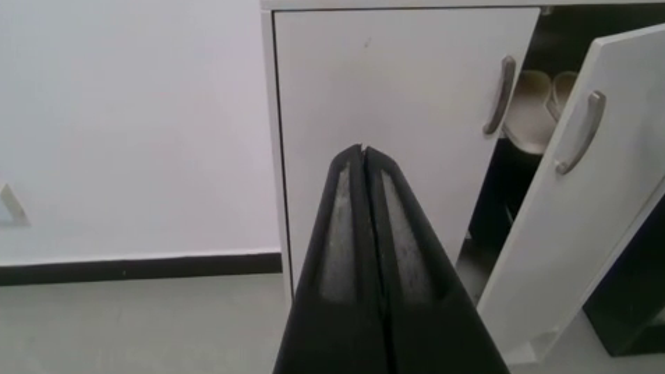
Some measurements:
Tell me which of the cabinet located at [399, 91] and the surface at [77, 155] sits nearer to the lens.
The cabinet located at [399, 91].
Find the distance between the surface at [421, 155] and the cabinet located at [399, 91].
About 0.106 metres.
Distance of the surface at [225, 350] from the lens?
About 1.071 metres.
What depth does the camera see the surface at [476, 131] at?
About 0.568 metres.
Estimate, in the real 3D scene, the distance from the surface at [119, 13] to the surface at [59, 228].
About 0.577 metres.
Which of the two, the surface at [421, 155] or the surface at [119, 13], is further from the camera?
The surface at [119, 13].
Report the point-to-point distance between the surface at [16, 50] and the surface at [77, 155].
About 0.231 metres.
